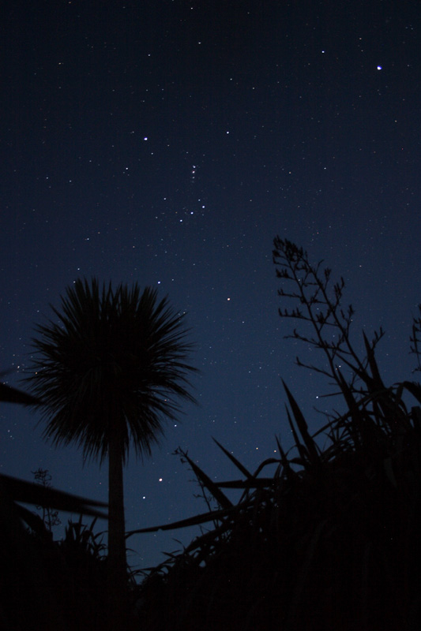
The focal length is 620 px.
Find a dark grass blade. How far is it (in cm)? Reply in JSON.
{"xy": [186, 521], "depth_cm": 462.6}
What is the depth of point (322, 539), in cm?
414.7
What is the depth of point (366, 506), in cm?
416.2
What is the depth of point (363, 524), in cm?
411.8
